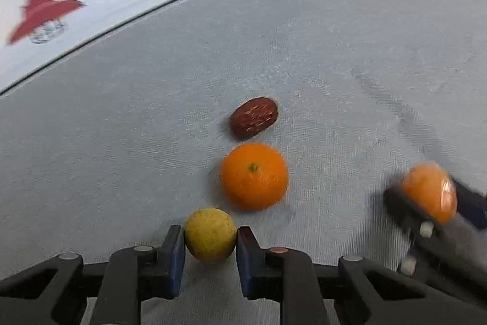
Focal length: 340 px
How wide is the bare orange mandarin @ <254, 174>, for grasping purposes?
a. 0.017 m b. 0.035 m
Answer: b.
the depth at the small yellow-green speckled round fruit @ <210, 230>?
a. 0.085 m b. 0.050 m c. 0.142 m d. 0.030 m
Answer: c.
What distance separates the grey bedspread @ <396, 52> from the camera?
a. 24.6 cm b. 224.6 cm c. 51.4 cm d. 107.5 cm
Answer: a.
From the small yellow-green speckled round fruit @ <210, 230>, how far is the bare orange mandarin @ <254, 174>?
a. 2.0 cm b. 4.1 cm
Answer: b.
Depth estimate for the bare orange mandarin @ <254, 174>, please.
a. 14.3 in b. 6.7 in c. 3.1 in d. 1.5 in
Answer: b.
